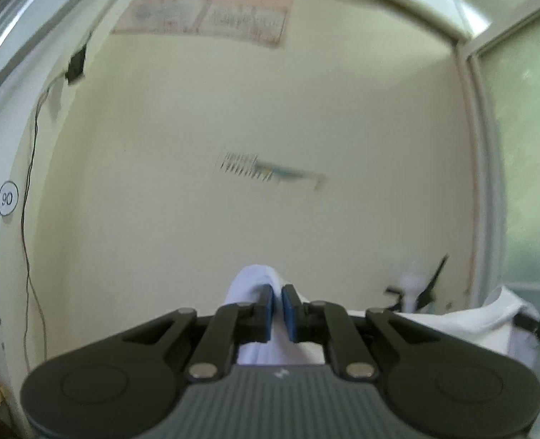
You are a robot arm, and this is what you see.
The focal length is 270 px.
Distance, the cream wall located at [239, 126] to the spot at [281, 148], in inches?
About 4.8 in apart.

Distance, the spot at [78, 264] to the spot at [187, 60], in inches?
About 24.9 in apart.

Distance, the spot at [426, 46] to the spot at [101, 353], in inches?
About 52.0 in apart.

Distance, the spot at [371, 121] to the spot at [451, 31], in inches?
About 33.5 in apart.

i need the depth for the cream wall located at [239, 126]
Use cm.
About 65.0 cm.

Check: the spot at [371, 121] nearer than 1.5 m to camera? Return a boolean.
True

